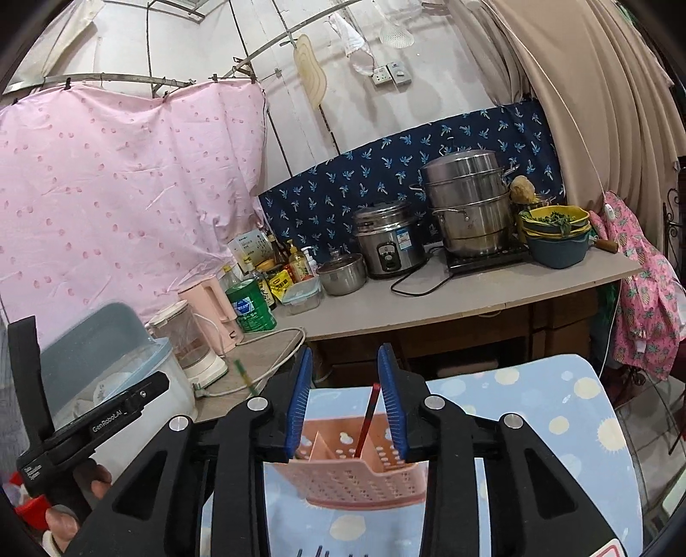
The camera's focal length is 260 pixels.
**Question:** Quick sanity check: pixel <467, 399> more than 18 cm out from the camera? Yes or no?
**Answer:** Yes

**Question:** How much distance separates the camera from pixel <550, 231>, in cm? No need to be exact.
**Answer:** 54 cm

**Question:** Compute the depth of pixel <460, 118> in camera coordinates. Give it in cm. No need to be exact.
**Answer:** 86 cm

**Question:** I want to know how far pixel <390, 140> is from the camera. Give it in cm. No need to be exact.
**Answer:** 99 cm

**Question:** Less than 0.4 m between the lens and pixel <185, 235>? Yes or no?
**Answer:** No

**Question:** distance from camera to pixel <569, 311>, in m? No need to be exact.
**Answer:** 0.60 m

